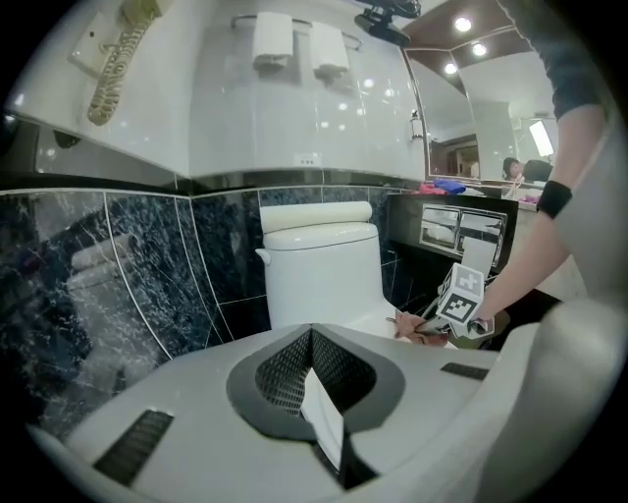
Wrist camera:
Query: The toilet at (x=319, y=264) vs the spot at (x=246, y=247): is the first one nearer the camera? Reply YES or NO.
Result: YES.
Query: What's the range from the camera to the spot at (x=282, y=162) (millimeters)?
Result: About 458 mm.
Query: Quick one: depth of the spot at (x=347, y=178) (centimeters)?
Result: About 55.4 cm.
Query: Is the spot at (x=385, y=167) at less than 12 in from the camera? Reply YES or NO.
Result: NO.
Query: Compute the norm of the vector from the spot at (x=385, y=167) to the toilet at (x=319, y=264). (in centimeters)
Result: About 58.1 cm.
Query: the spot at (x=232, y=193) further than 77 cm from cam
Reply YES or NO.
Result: NO.
